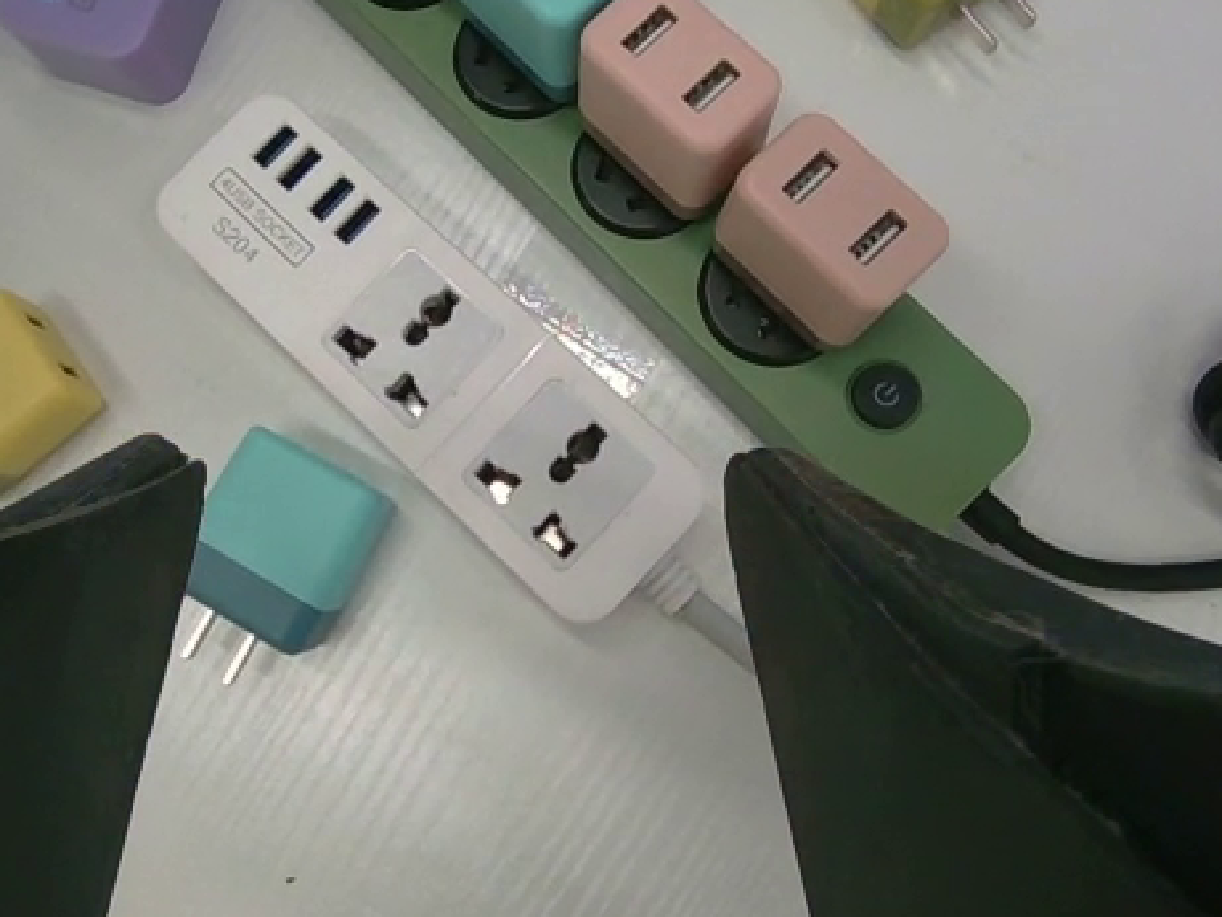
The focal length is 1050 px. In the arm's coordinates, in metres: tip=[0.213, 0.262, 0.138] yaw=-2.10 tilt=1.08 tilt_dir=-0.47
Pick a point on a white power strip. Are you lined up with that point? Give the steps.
White power strip: pixel (510, 428)
Where the gripper would land if it went straight down: (514, 503)
Gap right in the image ≈ 0.000 m
Gap up in the image ≈ 0.018 m
Image right, in the arm's axes = (cos(yaw), sin(yaw)) = (cos(-2.10), sin(-2.10)) = (-0.505, -0.863)
Image up, in the arm's axes = (-sin(yaw), cos(yaw)) = (0.863, -0.505)
Move = gap right × image right + gap up × image up = 0.000 × (-0.505, -0.863) + 0.018 × (0.863, -0.505) = (0.016, -0.009) m
Goal = tip + move = (0.213, 0.262) + (0.016, -0.009) = (0.229, 0.253) m
Distance to move = √(0.016² + (-0.009)²) = 0.018 m
Lined up (within 0.02 m)? 0.018 < 0.02, so yes
